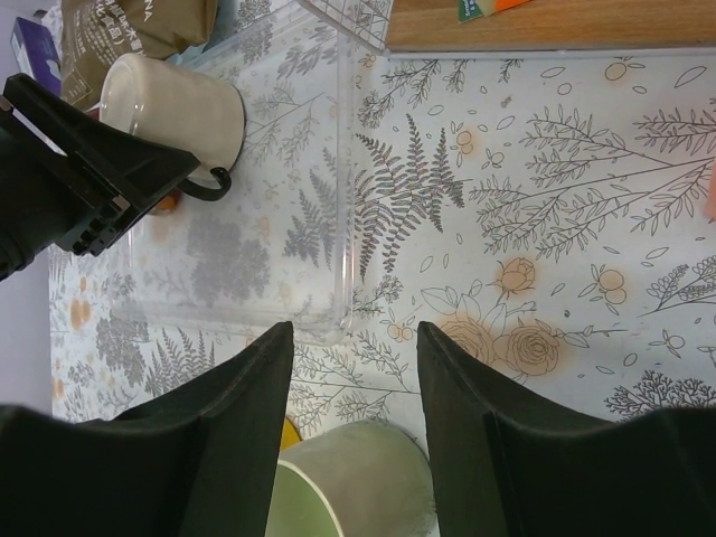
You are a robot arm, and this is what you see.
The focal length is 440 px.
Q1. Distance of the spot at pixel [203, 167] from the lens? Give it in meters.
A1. Roughly 0.359 m from the viewpoint.

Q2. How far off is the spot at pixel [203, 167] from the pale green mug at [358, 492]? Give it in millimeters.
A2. Close to 273 mm.

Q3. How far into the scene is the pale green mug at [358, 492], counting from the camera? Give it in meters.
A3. 0.217 m from the camera.

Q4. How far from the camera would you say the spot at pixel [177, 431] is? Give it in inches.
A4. Somewhere near 2.3 in.

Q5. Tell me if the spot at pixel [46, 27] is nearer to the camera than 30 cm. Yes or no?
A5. no

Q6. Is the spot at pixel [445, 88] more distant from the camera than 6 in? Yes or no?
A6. yes

